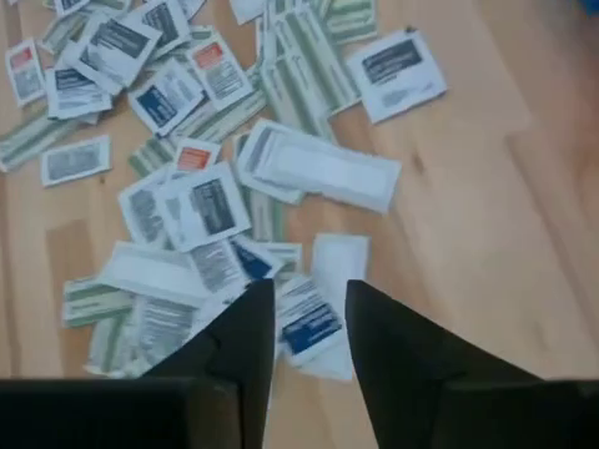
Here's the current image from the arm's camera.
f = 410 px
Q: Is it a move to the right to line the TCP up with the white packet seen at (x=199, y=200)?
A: No.
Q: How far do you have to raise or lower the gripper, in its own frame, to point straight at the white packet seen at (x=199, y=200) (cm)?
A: You'd move 2.6 centimetres down.
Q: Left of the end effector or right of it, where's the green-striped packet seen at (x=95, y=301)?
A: Pretty sure it's left.
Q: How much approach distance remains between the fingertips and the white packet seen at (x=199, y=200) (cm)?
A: Approx. 17.1 centimetres.
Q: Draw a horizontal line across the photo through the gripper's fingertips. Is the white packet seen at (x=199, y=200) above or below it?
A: In the photo, the white packet seen at (x=199, y=200) is above the gripper's fingertips.
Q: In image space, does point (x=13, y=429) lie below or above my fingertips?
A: In the shot, point (x=13, y=429) is below the fingertips.
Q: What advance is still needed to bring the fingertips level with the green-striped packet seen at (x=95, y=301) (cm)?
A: Looks like 15.5 centimetres.
